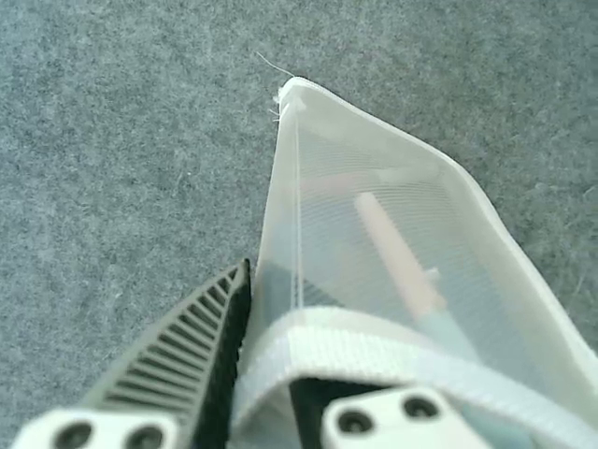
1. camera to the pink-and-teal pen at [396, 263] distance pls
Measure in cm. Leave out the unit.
25.7
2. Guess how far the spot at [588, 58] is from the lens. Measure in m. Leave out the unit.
0.286
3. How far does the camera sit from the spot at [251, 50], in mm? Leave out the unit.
251
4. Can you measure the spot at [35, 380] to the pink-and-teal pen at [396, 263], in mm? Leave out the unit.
220
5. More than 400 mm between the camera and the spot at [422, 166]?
No
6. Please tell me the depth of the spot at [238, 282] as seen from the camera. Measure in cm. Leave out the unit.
12.2
